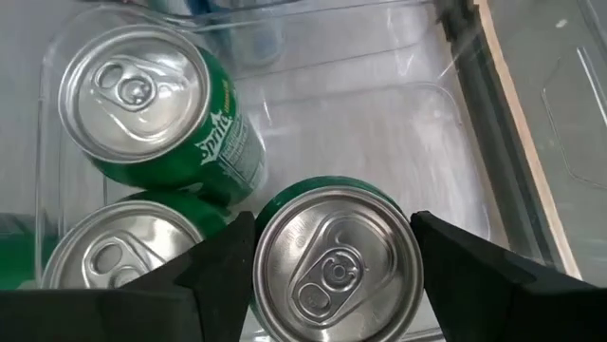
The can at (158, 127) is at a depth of 113 mm.
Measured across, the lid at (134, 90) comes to 57 mm.
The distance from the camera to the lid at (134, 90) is 117 mm.
